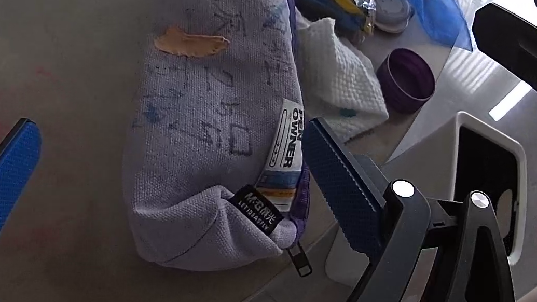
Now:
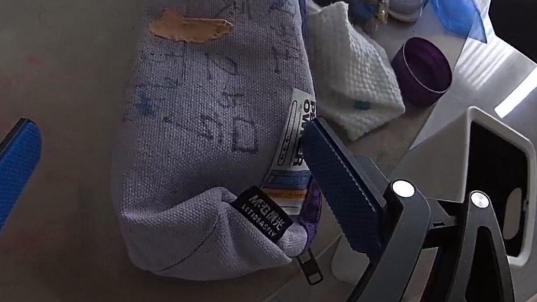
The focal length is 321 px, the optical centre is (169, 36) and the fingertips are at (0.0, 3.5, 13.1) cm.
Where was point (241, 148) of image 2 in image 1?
[238, 151]
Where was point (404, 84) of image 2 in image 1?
[388, 93]
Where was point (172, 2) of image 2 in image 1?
[174, 20]
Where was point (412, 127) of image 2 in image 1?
[396, 132]
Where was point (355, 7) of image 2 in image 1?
[342, 21]
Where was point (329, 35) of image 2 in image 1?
[316, 49]
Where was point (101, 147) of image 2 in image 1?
[108, 150]
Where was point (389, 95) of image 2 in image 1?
[373, 103]
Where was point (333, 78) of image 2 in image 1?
[320, 88]
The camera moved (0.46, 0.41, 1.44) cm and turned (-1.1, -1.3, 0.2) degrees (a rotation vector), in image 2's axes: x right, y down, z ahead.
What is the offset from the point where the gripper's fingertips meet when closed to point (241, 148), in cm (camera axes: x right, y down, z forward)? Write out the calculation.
Same point in image 1: (238, 151)
Lens distortion: small
Without the rotation = (238, 151) rotated by (1.1, 1.3, -0.2) degrees = (246, 144)
Shift in x = 246 - 241 = 5 px, too small to triangulate
Estimated depth ~ 10.5 cm
Right of the camera ~ 2.5 cm
Down from the camera ~ 3.9 cm
From the fingertips = (right, down, depth) - fingertips = (2.5, 3.9, 10.5) - (0.0, 3.5, 13.1) = (2.5, 0.4, -2.6) cm
Between the fingers? maybe
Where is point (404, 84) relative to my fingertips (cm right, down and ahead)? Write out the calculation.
Same point in image 1: (388, 93)
Lens distortion: too large to triangulate
Estimated depth ~ 16.0 cm
Right of the camera ~ 14.8 cm
Down from the camera ~ 3.1 cm
From the fingertips = (right, down, depth) - fingertips = (14.8, 3.1, 16.0) - (0.0, 3.5, 13.1) = (14.8, -0.4, 2.9) cm
Between the fingers? no
